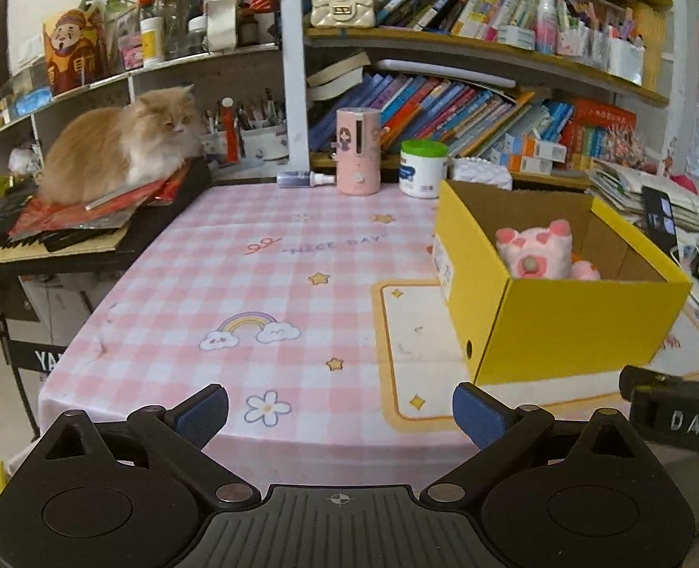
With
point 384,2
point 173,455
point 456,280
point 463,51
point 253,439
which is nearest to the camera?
point 173,455

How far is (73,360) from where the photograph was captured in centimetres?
31.7

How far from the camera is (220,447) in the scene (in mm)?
267

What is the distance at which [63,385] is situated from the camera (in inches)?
11.27

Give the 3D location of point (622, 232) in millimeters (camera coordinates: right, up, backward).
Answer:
(343, 69, -357)

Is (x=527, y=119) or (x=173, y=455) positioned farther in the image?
(x=527, y=119)

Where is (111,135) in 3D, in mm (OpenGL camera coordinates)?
(-477, 306, -572)

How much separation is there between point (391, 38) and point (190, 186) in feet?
1.688

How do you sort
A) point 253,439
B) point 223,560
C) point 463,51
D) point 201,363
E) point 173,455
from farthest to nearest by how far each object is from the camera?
point 463,51 > point 201,363 > point 253,439 > point 173,455 > point 223,560

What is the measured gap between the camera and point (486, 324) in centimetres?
27.8

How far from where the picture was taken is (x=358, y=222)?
58.0cm

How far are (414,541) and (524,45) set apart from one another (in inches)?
32.18

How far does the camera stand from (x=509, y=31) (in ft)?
1.810

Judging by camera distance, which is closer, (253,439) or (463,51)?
(253,439)

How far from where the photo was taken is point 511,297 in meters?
0.246

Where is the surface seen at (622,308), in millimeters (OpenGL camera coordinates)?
(243, -19, -254)

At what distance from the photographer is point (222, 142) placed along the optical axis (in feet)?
2.835

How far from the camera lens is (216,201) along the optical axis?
674 millimetres

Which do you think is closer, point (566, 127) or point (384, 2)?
point (384, 2)

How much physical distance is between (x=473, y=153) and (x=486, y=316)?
62.2 cm

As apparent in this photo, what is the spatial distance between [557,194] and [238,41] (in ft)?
2.277

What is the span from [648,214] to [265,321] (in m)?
0.685

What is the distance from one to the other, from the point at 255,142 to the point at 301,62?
0.990 ft
